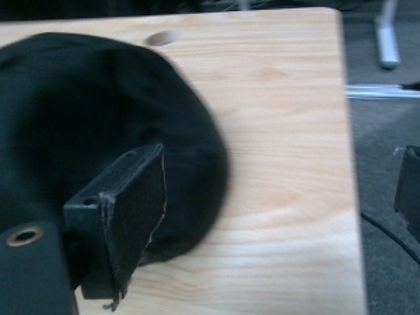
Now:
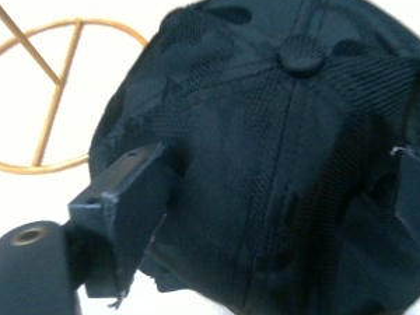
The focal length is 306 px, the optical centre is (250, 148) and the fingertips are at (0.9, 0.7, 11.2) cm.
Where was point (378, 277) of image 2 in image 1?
[95, 159]
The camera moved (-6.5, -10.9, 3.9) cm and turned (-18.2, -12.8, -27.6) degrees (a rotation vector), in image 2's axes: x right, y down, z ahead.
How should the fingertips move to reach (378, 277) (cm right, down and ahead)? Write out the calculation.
In image 1: (95, 159)
Lens distortion: small
Without the rotation = (95, 159) rotated by (18.2, 12.8, 27.6) degrees = (199, 8)
Shift in y = 8 - 277 = -269 px
Pixels from centre = 8 - 148 = -140 px
Depth = (focal length × move down - pixels from centre × move ahead) / shift = (306 × (-10.9) - (-140) × 3.9) / (-269) = (-3335.4 - (-546)) / (-269) = -2789.4 / (-269) = 10.4 cm
Right of the camera = (x - centre x) × depth / focal length = (378 - 250) × 10.4 / 306 = 4.4 cm
Down from the camera = (y - centre y) × depth / focal length = (277 - 148) × 10.4 / 306 = 4.4 cm
From the fingertips = (right, down, depth) - fingertips = (4.4, 4.4, 10.4) - (0.9, 0.7, 11.2) = (3.5, 3.7, -0.8) cm
Between the fingers? no
